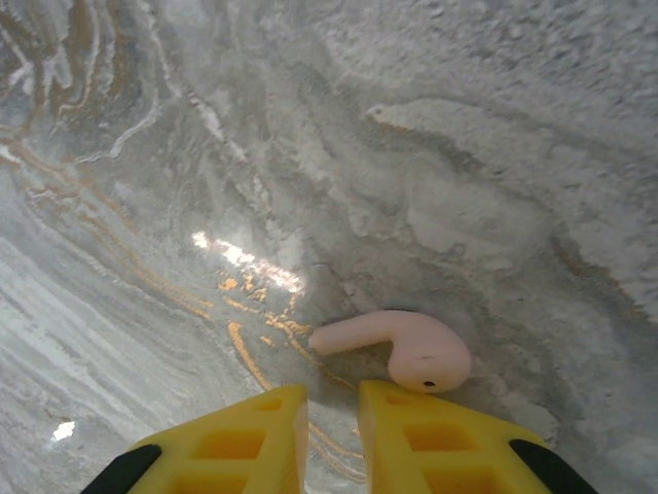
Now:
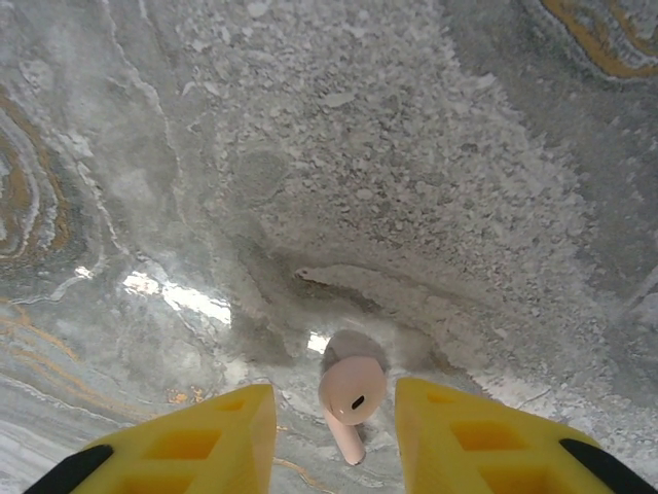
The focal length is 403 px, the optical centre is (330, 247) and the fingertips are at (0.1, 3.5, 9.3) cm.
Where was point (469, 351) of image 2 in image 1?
[616, 240]
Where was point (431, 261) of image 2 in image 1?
[563, 88]
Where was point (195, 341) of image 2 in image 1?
[247, 209]
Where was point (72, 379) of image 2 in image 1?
[129, 252]
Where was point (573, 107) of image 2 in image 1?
out of view
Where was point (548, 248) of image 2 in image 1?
out of view
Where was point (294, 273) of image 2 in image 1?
[365, 113]
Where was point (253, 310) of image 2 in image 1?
[313, 168]
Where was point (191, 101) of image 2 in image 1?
out of view
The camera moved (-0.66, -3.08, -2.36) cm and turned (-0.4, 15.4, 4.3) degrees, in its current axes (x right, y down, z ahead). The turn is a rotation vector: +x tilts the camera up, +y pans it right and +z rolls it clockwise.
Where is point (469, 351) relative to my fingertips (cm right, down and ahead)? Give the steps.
Same point in image 1: (616, 240)
Lens distortion: small
With the camera's turn undone = (616, 240) rotated by (0.4, -15.4, -4.3) degrees = (475, 223)
Parallax in y = 223 - 351 = -128 px
Pixels from centre = 223 - 247 = -24 px
Depth = (focal length * move down - pixels from centre * move ahead) / parallax = (403 * (-3.08) - (-24) * (-2.36)) / (-128) = (-1241.24 - 56.64) / (-128) = -1297.88 / (-128) = 10.1 cm
Right of the camera = (x - centre x) * depth / focal length = (469 - 330) * 10.1 / 403 = 3.5 cm
Down from the camera = (y - centre y) * depth / focal length = (351 - 247) * 10.1 / 403 = 2.6 cm
Offset = (right, down, depth) - fingertips = (3.5, 2.6, 10.1) - (0.1, 3.5, 9.3) = (3.4, -0.9, 0.8) cm
Between the fingers? maybe
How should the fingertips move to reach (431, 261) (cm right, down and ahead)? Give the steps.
Same point in image 1: (563, 88)
Lens distortion: small
With the camera's turn undone = (563, 88) rotated by (0.4, -15.4, -4.3) degrees = (425, 90)
Parallax in y = 90 - 261 = -171 px
Pixels from centre = 90 - 247 = -157 px
Depth = (focal length * move down - pixels from centre * move ahead) / parallax = (403 * (-3.08) - (-157) * (-2.36)) / (-171) = (-1241.24 - 370.52) / (-171) = -1611.76 / (-171) = 9.4 cm
Right of the camera = (x - centre x) * depth / focal length = (431 - 330) * 9.4 / 403 = 2.4 cm
Down from the camera = (y - centre y) * depth / focal length = (261 - 247) * 9.4 / 403 = 0.3 cm
Offset = (right, down, depth) - fingertips = (2.4, 0.3, 9.4) - (0.1, 3.5, 9.3) = (2.3, -3.2, 0.1) cm
Between the fingers? no
